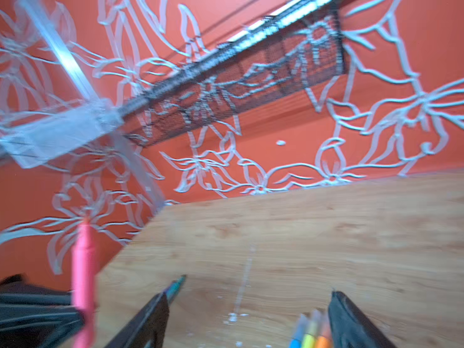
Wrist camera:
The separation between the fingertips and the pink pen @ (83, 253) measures 158 mm.
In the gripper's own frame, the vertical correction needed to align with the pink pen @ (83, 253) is 40 mm down.
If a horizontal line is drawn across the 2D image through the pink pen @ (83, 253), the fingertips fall below it.
